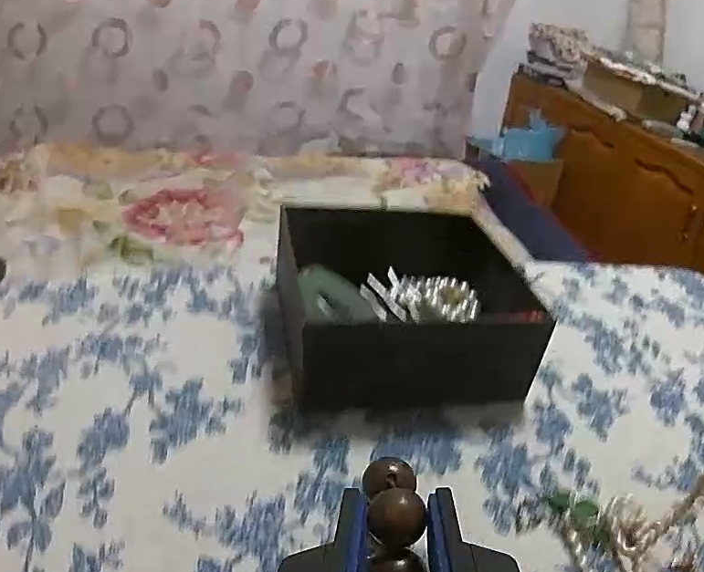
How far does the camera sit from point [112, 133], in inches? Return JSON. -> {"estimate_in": 76.0}
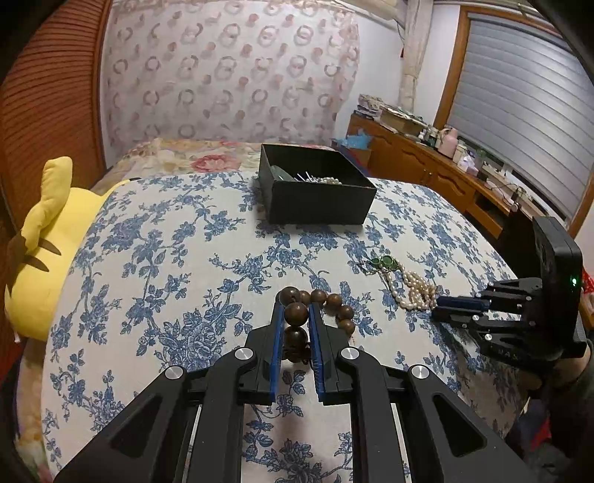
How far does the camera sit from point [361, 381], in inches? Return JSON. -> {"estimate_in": 2.5}
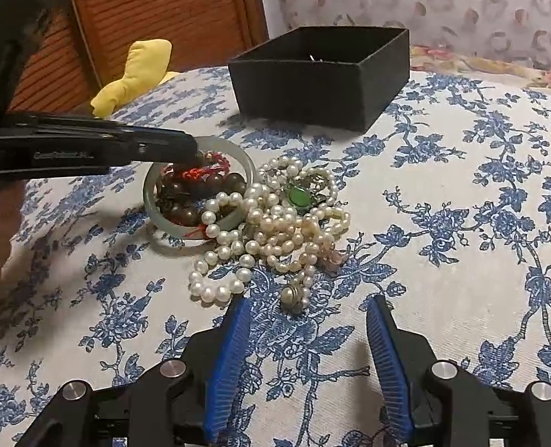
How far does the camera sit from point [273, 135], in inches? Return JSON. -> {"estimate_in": 10.8}
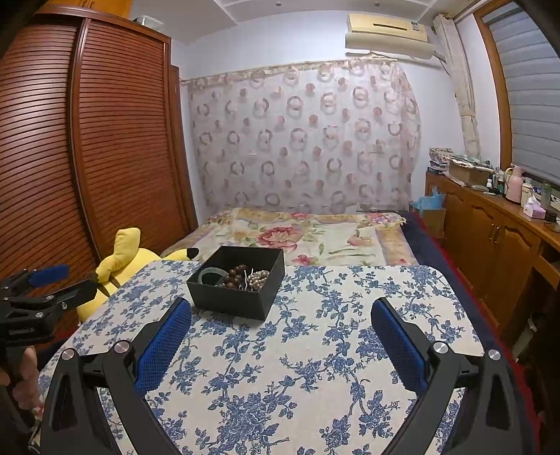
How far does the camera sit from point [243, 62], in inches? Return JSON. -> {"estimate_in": 70.9}
